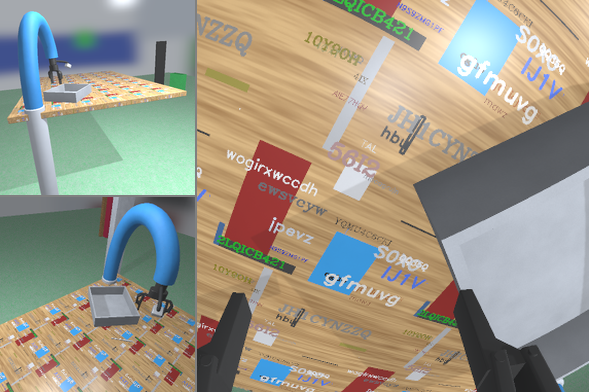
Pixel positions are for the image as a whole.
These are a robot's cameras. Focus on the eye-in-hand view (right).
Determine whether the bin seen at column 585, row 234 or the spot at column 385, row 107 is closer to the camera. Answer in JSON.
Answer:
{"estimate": "spot at column 385, row 107"}
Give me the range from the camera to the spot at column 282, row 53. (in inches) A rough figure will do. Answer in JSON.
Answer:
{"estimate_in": 5}
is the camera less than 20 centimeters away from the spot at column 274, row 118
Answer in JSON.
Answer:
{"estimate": true}
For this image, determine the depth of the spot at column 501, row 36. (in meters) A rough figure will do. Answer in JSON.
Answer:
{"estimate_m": 0.14}
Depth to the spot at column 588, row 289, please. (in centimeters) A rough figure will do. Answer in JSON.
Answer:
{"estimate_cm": 25}
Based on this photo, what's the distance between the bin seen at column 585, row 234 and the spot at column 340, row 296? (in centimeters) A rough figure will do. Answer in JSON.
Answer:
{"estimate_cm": 19}
